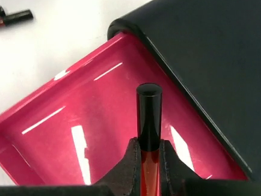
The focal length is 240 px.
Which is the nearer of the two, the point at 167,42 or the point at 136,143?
the point at 136,143

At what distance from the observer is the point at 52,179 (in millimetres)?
197

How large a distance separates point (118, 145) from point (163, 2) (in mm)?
128

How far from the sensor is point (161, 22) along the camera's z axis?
0.612 feet

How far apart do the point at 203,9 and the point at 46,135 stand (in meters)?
0.17

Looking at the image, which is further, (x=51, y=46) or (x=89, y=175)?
(x=51, y=46)

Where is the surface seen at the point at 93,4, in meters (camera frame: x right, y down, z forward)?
(-0.057, -0.146, 0.385)

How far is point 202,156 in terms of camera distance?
20.6cm

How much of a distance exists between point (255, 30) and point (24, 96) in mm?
281

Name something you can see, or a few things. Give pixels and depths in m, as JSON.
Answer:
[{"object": "black chest", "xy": [240, 52], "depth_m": 0.203}, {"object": "thin red stick", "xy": [149, 118], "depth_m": 0.119}]

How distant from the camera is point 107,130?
20.8 centimetres

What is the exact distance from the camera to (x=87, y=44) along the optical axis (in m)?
0.36

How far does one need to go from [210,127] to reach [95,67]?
106 millimetres

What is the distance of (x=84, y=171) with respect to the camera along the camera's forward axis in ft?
0.66

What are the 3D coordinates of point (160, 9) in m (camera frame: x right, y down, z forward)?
(0.024, -0.072, 0.193)

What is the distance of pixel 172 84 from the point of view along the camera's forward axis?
0.639 ft

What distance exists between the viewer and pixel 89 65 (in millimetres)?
197

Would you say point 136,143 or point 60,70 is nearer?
point 136,143
